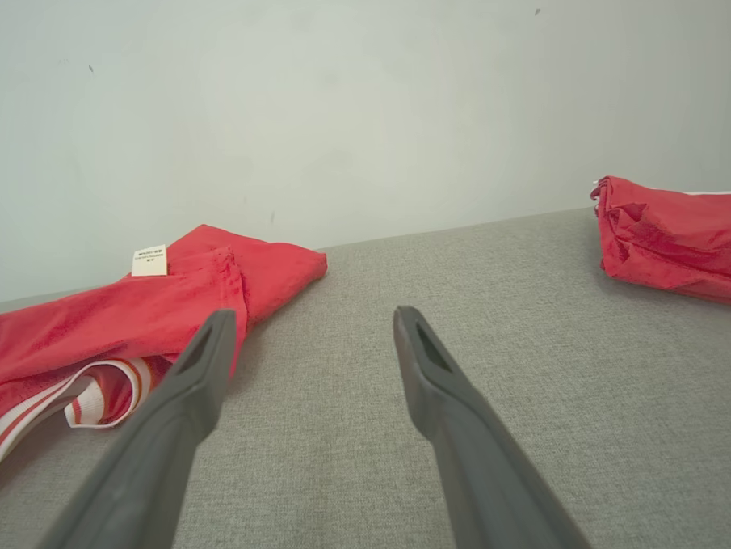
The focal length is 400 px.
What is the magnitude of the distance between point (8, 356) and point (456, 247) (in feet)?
1.23

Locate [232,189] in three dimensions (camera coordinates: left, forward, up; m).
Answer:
(0.198, 0.585, 0.126)

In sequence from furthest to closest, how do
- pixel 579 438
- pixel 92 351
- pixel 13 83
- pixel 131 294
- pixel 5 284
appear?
pixel 5 284 > pixel 13 83 > pixel 131 294 > pixel 92 351 > pixel 579 438

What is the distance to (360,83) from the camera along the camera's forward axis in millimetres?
537

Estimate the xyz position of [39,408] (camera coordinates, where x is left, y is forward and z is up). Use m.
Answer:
(0.194, 0.209, -0.079)

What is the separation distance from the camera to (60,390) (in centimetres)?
21.5

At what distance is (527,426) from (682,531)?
0.07 meters

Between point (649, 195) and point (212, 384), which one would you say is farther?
point (649, 195)

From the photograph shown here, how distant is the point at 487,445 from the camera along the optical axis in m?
0.07

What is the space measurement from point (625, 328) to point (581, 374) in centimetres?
5.6

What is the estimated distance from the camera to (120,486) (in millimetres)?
55

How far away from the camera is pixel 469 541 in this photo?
0.06 metres

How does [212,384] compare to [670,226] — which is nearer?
[212,384]

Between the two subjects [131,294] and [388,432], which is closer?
[388,432]

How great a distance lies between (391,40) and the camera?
0.52m

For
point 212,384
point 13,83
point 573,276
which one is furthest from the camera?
point 13,83

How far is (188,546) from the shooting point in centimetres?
16.5

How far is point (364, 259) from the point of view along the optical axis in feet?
1.32

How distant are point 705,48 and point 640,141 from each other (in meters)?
0.12

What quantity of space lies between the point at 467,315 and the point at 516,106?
38.3 cm

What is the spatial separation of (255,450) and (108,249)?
0.56 meters

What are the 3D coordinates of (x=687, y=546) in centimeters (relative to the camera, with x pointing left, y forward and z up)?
(-12.7, 15.1, -10.6)

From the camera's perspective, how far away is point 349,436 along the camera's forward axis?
8.24 inches
